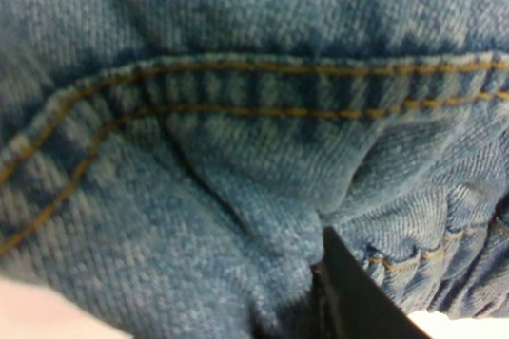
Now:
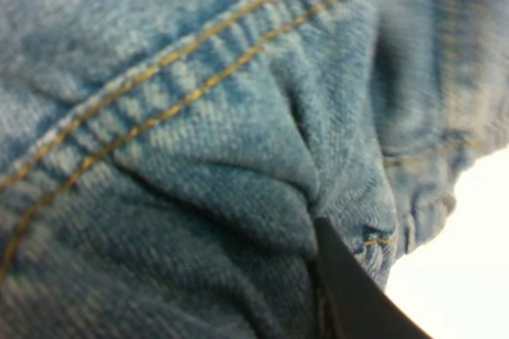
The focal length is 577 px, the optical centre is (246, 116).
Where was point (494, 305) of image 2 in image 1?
out of view
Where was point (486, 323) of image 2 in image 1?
out of view
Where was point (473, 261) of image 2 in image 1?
out of view
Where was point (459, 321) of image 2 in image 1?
out of view
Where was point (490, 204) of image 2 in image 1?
out of view
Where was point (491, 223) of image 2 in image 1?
out of view
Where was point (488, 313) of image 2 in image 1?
out of view
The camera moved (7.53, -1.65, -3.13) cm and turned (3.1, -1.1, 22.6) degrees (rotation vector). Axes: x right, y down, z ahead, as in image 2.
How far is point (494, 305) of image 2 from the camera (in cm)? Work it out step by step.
Match in image 1: out of view, so can't triangulate
Depth: about 30.9 cm
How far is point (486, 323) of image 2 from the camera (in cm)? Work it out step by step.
Match in image 1: out of view, so can't triangulate
Depth: about 31.2 cm
